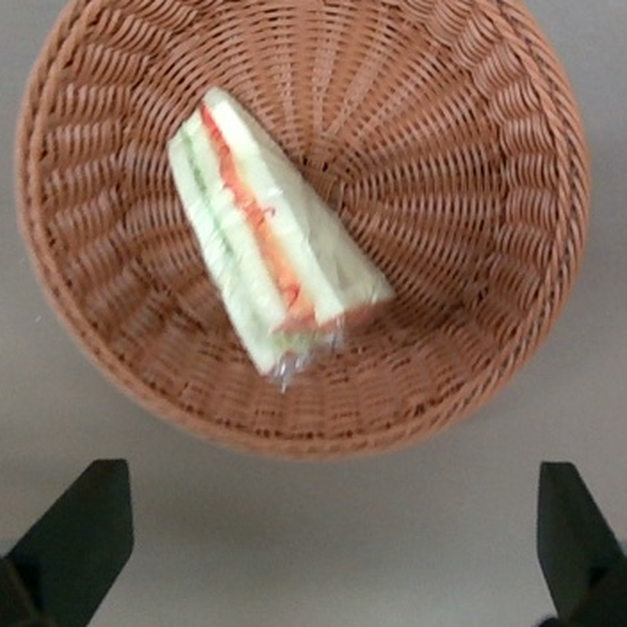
Input: Please report the distance between the fingertips and the basket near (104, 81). (in m) Round it. Use a full sentence.
Output: Measured at the fingertips, my distance to the basket is 0.28m.
Input: How far in front of the end effector tip, along its axis, is the sandwich? (in m) Round it. Use a full sentence.
Output: The forward distance from the fingertips along the gripper's axis to the sandwich is 0.16m.
Input: Horizontal alignment with the sandwich requires moving which way, left or right? Use a full sentence.
Output: Relative to the gripper, the sandwich is on the left.
